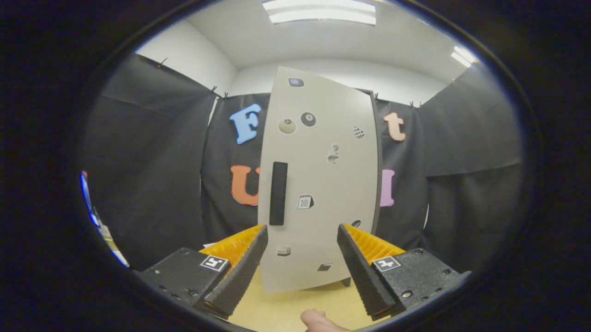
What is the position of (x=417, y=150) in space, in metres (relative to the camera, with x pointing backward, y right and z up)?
(-0.998, 1.008, 0.216)

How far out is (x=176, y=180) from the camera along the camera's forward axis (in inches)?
31.92

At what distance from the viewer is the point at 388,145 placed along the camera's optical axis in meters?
1.04

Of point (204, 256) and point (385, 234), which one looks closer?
point (204, 256)

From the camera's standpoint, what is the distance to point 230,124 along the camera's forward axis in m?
1.16

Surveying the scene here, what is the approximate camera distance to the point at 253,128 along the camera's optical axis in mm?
1113

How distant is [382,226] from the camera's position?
0.96m

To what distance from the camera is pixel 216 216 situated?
3.287 ft

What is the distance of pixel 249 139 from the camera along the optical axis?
3.629 feet

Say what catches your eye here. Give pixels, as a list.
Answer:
- light wooden floor (277,309)

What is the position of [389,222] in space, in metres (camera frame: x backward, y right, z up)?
(-0.957, 0.691, -0.441)

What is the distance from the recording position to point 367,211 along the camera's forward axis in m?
0.43

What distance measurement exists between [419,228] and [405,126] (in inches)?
40.65

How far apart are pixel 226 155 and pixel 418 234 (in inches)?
70.73

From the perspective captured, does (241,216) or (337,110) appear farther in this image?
(241,216)

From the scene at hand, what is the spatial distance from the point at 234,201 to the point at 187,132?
723mm

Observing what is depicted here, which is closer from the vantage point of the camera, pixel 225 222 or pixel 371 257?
pixel 371 257

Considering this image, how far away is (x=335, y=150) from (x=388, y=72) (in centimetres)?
181.8
